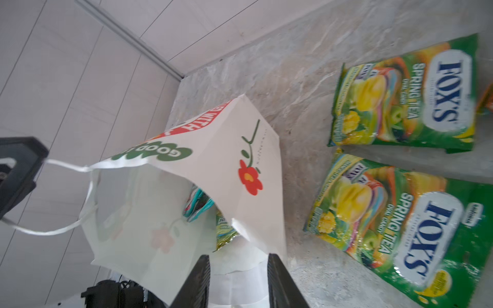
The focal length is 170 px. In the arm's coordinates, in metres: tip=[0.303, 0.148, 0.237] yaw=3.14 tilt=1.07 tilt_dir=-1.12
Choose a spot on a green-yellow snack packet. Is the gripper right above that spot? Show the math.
Green-yellow snack packet: at (409, 221)
Going straight down, the gripper lands at: (331, 257)
Gap right in the image ≈ 0.097 m
Gap up in the image ≈ 0.035 m
Image right, in the arm's axes = (cos(yaw), sin(yaw)) = (cos(3.14), sin(3.14)) = (-1.000, 0.002)
Image up, in the arm's axes = (-sin(yaw), cos(yaw)) = (-0.002, -1.000)
Move = gap right * image right + gap up * image up = 0.097 * (-1.000, 0.002) + 0.035 * (-0.002, -1.000) = (-0.097, -0.035) m
New position = tip + move = (0.303, 0.148) + (-0.097, -0.035) = (0.206, 0.113) m
Length of the move = sqrt((-0.097)^2 + (-0.035)^2) = 0.103 m
Lined up (within 0.02 m)? 0.103 >= 0.02, so no
